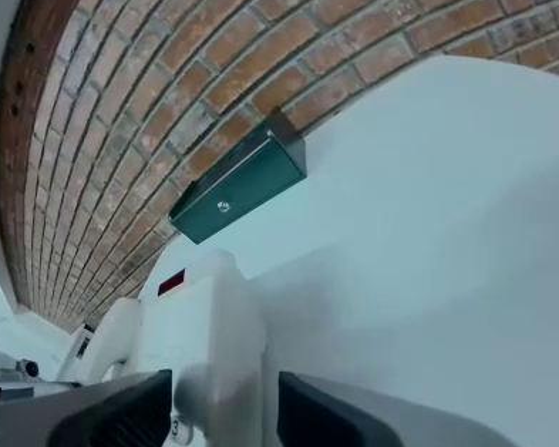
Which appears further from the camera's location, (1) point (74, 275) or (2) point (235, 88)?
(1) point (74, 275)

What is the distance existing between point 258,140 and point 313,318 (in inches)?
9.64

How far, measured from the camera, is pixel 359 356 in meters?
0.114

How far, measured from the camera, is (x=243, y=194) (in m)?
0.315

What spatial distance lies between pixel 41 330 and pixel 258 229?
2701 mm

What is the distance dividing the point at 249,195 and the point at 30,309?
2689 mm

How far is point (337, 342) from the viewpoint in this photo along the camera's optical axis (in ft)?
0.419

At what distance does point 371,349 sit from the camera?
11.4cm

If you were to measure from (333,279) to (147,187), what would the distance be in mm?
509

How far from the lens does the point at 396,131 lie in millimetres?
251

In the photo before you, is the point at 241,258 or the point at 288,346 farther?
the point at 241,258

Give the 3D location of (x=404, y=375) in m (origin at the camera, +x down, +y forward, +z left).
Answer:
(0.074, 0.094, -0.071)

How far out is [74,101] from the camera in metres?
0.339

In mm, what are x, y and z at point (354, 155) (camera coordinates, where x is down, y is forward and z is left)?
(-82, 269, -92)

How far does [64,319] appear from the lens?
111.8cm

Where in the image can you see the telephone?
(209, 373)

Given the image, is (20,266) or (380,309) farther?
(20,266)

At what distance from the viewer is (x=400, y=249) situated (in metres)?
0.151
